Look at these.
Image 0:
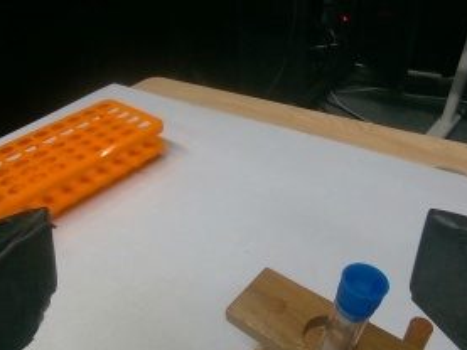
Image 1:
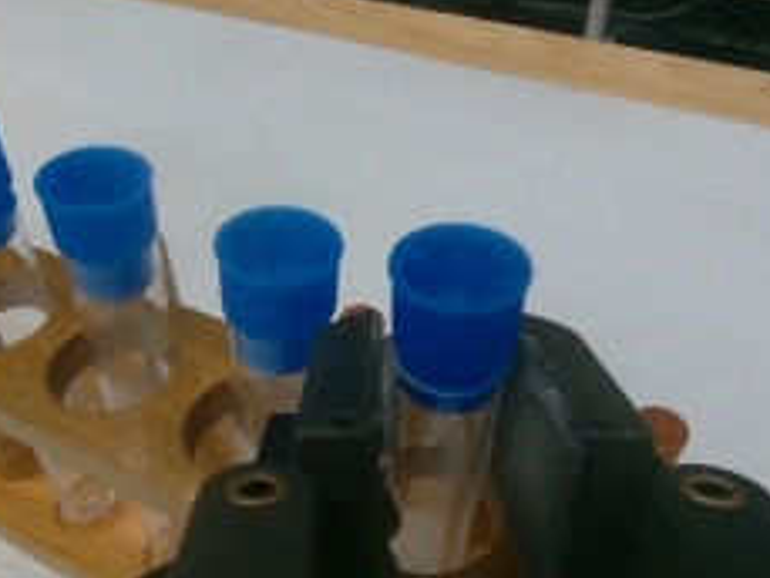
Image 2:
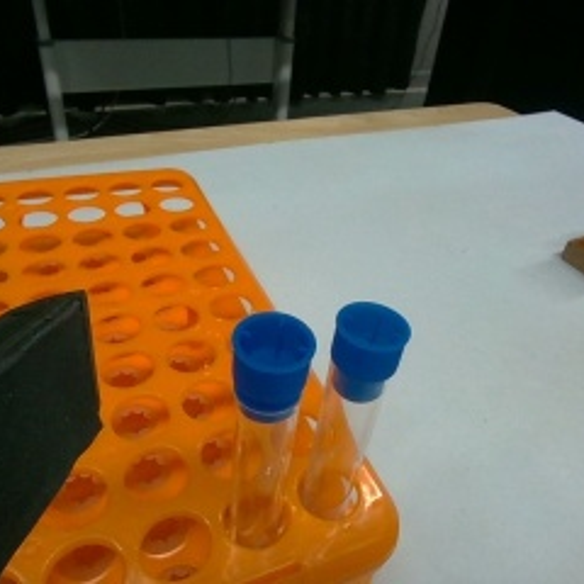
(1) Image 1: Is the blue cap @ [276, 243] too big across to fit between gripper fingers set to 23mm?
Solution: No.
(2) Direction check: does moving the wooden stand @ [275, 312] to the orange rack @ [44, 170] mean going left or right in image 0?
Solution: Left.
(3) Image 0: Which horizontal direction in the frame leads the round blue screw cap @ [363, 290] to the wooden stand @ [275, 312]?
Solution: Left.
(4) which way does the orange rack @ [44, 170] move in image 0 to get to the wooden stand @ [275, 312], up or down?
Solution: Down.
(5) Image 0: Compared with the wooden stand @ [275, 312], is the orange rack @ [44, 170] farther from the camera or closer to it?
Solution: Farther.
